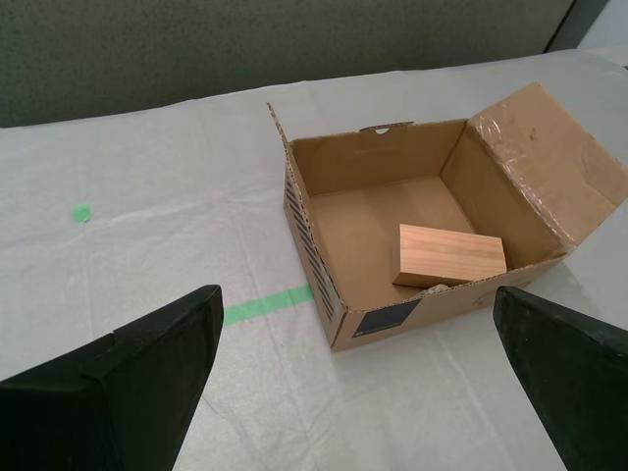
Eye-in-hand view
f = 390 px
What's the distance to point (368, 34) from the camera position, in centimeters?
roughly 86.1 cm

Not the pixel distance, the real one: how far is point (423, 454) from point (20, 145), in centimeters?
roughly 60.6 cm

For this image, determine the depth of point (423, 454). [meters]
roughly 0.351 m

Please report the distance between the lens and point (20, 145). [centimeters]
roughly 50.3 cm

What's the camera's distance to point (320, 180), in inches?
roughly 18.5 in

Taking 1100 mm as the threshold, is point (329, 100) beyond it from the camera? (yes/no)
no

